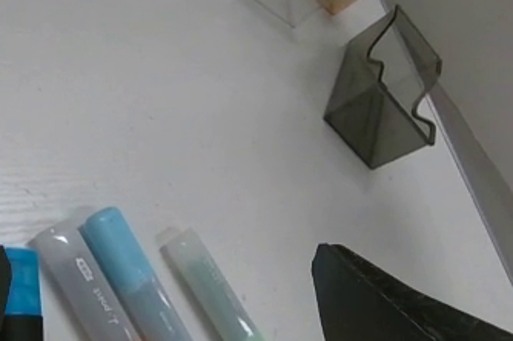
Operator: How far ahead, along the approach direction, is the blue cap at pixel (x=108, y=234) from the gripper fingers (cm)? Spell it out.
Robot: Ten centimetres
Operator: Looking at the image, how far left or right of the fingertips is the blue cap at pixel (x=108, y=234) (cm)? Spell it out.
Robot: Three centimetres to the left
